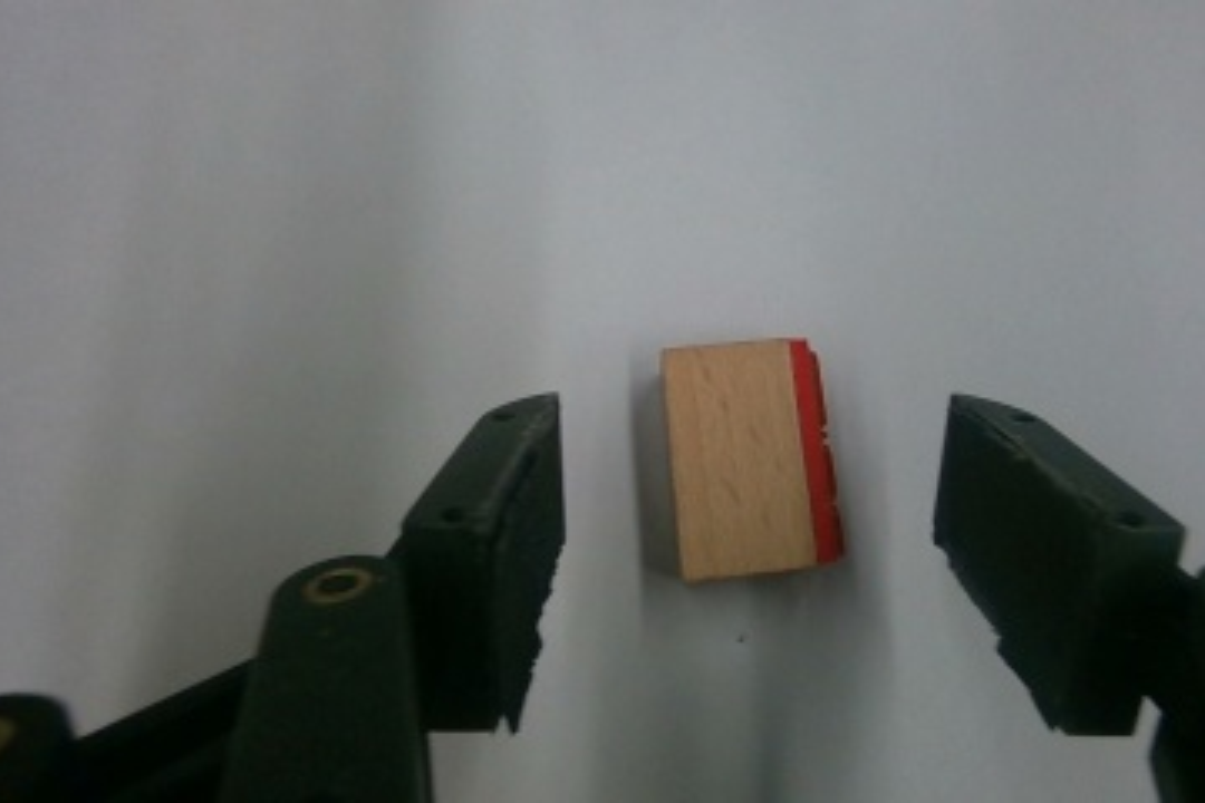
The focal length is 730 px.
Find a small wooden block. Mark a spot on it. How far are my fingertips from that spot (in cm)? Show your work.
Where the fingertips would meet: pixel (751, 450), depth ~ 11.4 cm
Small wooden block: pixel (744, 416), depth ~ 11.2 cm
Forward = object depth - fingertip depth = 11.2 - 11.4 = -0.2 cm
Right of the fingertips ~ -0.1 cm
Down from the fingertips ~ -0.5 cm
Total distance = sqrt(forward**2 + right**2 + down**2) = sqrt((-0.2)**2 + (-0.1)**2 + (-0.5)**2) = 0.5 cm
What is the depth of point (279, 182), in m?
0.134
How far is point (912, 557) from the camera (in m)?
0.124
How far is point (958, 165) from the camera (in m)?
0.141
